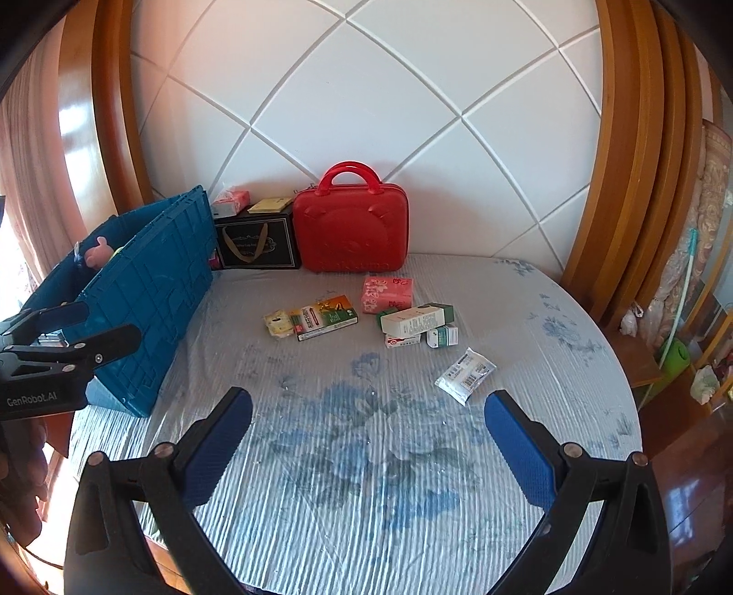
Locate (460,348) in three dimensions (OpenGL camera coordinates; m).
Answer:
(0.201, -0.085, -0.580)

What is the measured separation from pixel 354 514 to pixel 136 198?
1.118 meters

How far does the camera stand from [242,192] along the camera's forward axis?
762 millimetres

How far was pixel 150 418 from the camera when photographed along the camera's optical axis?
436mm

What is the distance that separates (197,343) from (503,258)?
951 millimetres

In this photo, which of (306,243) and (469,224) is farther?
(469,224)

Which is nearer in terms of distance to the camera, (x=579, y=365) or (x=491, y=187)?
(x=579, y=365)

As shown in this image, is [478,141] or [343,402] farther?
[478,141]

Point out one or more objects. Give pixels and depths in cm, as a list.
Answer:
- black gift box [258, 245]: 77.7 cm
- pink tissue pack [387, 293]: 64.9 cm
- yellow packet [278, 324]: 62.3 cm
- closed red case [351, 228]: 68.0 cm
- green-orange box [324, 317]: 64.3 cm
- white-green carton [416, 318]: 54.7 cm

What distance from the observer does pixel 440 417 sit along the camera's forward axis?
462 millimetres

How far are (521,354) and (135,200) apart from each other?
1274mm

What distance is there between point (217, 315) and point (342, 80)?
724 mm

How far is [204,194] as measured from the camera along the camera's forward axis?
2.118 feet

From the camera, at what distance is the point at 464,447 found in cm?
41.3

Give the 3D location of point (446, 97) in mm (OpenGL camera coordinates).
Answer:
(213, 565, -571)

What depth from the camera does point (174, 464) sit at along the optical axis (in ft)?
0.203

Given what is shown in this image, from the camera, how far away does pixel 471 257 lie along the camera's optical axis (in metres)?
0.862

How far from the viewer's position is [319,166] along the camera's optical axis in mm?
738
